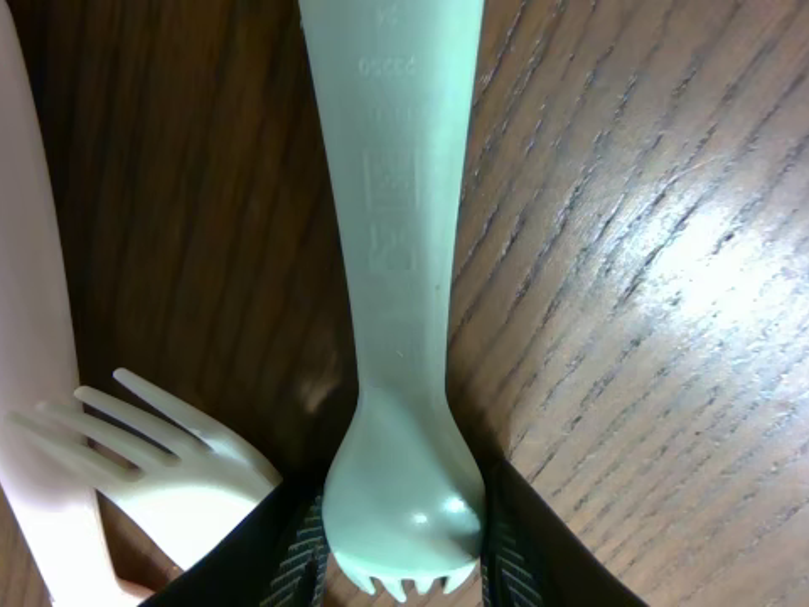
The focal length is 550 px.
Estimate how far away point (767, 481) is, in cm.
9.4
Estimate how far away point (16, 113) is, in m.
0.060
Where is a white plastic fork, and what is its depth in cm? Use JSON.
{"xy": [199, 479], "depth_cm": 8.4}
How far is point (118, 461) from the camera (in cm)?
8.4
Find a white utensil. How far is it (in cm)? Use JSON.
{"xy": [391, 48], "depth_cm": 5.5}
